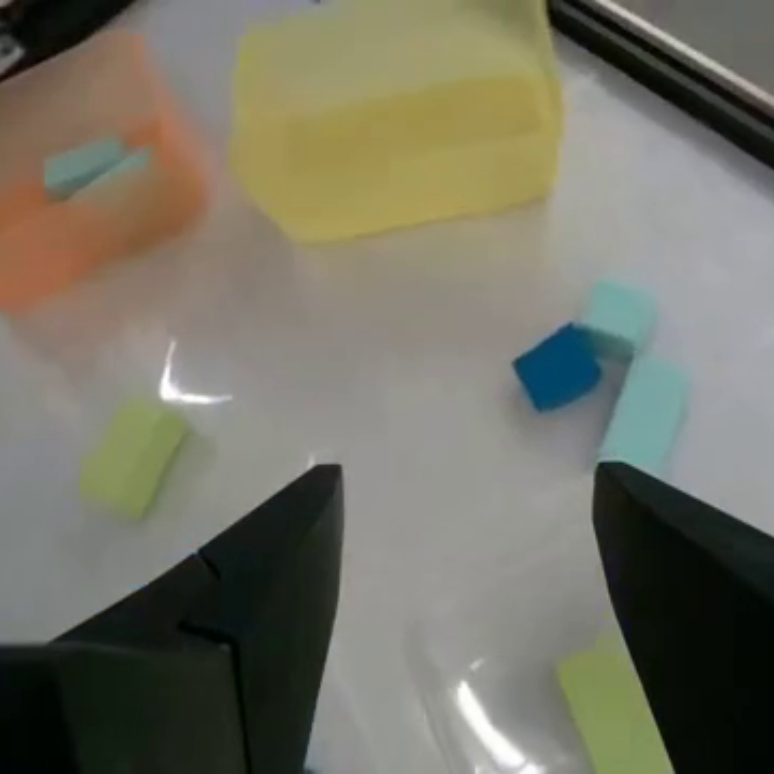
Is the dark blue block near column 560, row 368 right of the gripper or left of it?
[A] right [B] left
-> A
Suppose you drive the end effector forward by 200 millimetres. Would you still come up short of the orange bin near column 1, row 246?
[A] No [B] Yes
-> B
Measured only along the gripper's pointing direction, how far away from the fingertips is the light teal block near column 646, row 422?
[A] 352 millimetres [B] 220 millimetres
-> B
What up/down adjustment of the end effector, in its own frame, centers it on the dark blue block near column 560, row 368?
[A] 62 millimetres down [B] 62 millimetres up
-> A
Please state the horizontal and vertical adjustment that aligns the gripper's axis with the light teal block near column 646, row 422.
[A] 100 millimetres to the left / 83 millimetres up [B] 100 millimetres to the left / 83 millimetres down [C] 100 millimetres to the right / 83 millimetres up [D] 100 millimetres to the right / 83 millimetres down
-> D
